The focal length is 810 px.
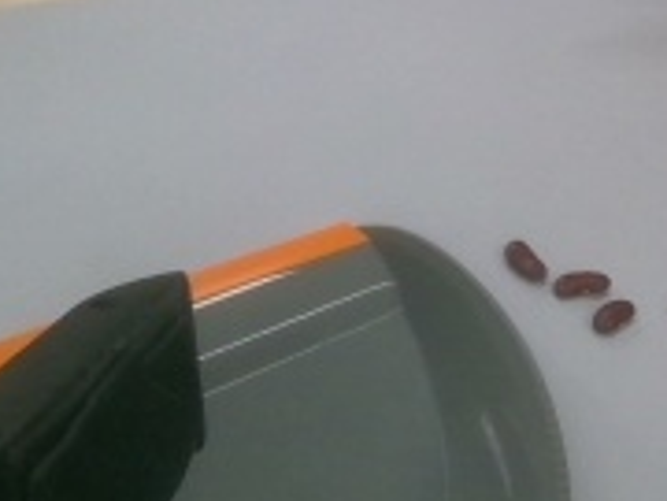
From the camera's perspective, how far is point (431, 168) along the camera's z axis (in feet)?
0.919

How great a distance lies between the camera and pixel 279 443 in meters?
0.197

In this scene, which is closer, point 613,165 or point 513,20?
point 613,165

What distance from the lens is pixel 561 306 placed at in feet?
0.760

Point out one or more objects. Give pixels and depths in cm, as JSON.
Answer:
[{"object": "pan", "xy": [390, 428], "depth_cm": 19.8}]

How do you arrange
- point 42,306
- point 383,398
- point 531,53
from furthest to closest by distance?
point 531,53, point 42,306, point 383,398

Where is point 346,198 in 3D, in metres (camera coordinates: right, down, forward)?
(0.005, -0.017, 0.266)

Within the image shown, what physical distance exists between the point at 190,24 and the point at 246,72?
0.148 feet

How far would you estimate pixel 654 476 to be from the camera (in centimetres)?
19.0

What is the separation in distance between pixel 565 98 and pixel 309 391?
0.575 feet

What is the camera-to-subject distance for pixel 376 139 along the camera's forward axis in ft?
0.961

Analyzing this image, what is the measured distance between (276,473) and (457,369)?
5.1 cm

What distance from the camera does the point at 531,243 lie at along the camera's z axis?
25.2cm

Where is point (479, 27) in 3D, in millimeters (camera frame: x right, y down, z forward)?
(66, -99, 355)

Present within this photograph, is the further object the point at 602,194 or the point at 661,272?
the point at 602,194

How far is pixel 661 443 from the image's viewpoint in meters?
0.197

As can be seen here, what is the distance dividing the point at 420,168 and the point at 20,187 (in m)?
0.129

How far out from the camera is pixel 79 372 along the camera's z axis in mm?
76
